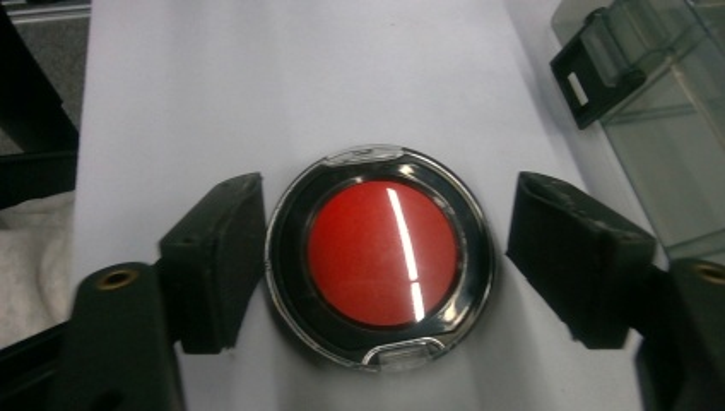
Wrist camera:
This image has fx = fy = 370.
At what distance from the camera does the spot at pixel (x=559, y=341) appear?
0.100 m
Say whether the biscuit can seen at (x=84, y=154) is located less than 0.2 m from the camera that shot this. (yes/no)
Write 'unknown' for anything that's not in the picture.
unknown
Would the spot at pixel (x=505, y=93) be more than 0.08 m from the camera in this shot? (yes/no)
yes
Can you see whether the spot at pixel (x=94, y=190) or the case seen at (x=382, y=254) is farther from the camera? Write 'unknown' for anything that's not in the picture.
the spot at pixel (x=94, y=190)
